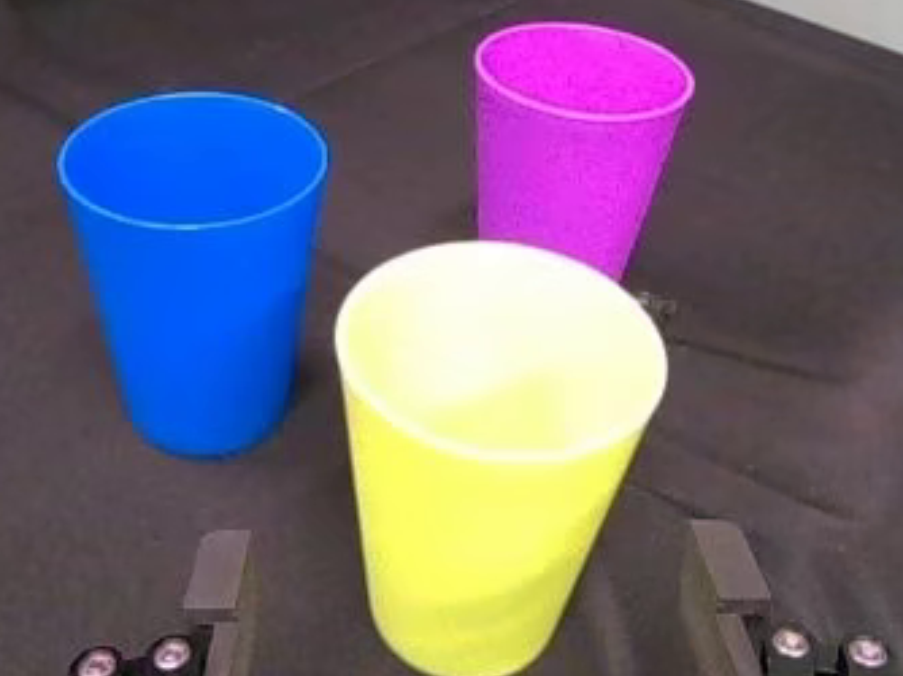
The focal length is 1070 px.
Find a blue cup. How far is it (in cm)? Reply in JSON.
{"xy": [196, 190], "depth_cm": 29.3}
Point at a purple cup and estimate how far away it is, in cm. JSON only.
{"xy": [612, 95], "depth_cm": 34.0}
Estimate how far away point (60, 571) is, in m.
0.252
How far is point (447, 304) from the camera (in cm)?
23.4
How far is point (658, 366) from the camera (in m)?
0.201
